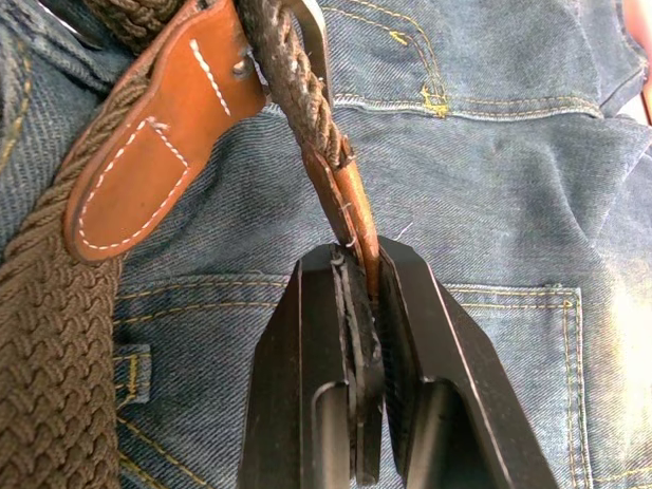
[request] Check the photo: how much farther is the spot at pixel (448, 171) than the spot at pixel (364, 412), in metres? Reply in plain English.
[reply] Around 0.133m, I think.
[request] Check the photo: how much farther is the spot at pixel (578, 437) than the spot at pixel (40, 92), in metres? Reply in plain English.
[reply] Around 0.124m, I think.
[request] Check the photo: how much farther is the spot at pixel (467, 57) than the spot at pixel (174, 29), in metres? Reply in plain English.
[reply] Around 0.147m, I think.
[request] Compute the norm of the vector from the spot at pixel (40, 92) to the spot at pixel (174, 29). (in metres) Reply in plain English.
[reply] It comes to 0.026m.
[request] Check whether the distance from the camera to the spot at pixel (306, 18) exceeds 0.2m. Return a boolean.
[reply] false
